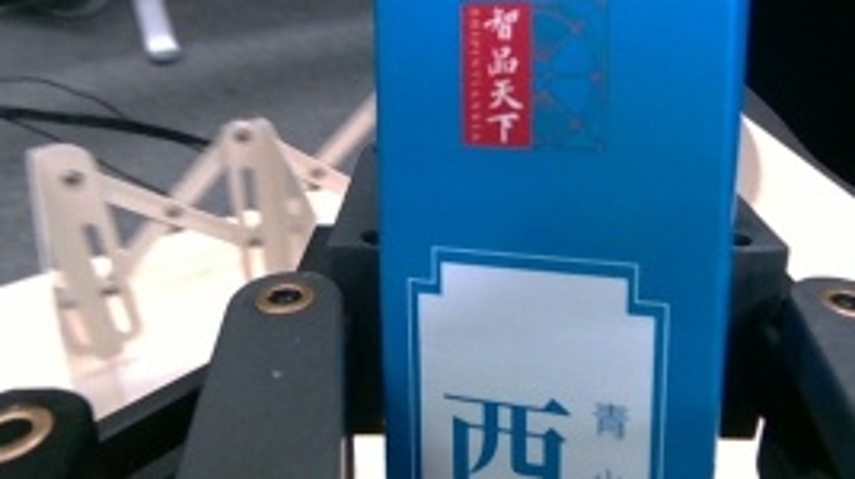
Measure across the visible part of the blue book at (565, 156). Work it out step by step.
Real span ≈ 3.4 cm
Endpoints: (381, 156), (735, 156)
Span in pixels = 735 − 381 = 354 px
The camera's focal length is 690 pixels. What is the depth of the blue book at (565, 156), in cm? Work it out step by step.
Distance from the camera = focal length × real span ÷ span in pixels = 690 × 3.4 ÷ 354 = 6.6 cm
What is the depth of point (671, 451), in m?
0.07
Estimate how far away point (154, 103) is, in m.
1.55
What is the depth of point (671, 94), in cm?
6.3
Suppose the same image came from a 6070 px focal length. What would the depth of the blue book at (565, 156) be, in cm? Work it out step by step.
Distance from the camera = focal length × real span ÷ span in pixels = 6070 × 3.4 ÷ 354 = 58.3 cm
